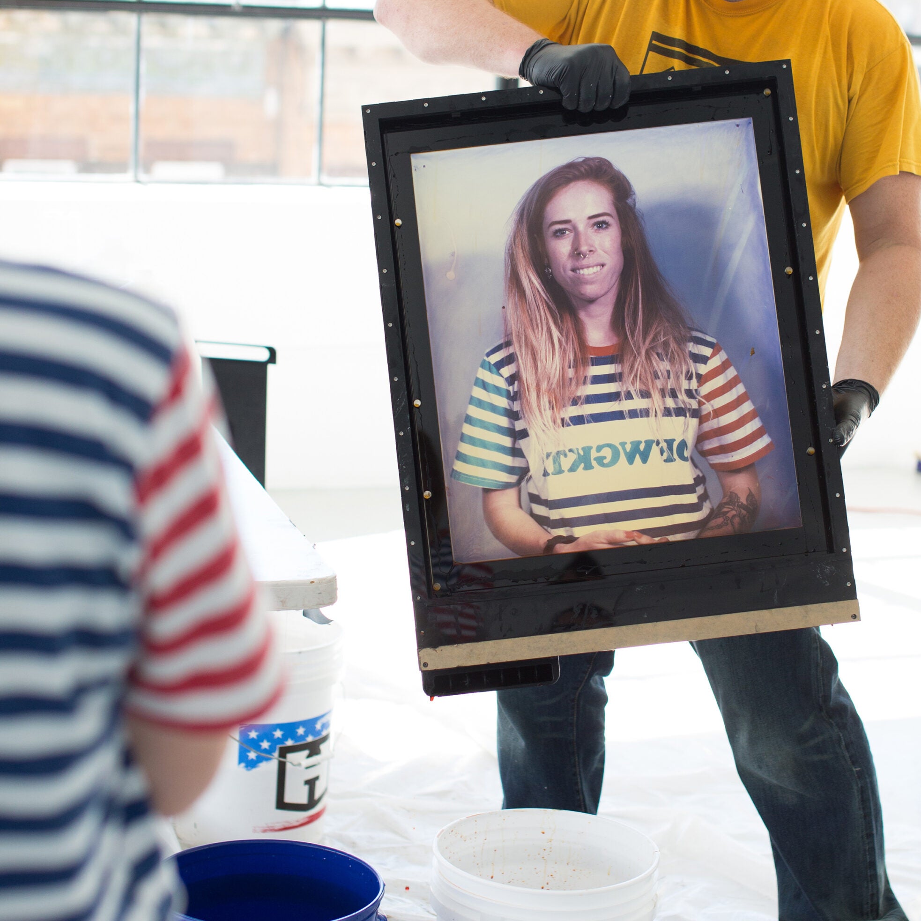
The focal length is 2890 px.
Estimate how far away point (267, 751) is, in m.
3.48
